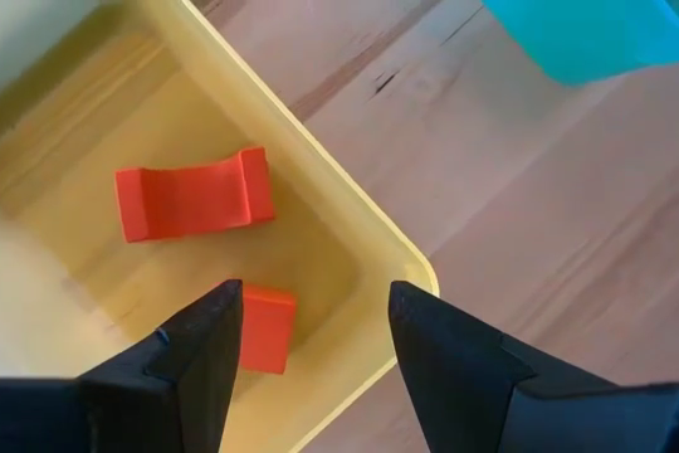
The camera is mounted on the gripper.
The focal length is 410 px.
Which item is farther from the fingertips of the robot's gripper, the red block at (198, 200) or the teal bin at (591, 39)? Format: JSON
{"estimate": "teal bin"}
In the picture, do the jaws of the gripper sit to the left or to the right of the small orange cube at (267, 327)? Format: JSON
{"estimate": "right"}
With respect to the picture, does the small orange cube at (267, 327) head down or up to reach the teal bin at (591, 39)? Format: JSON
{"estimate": "up"}
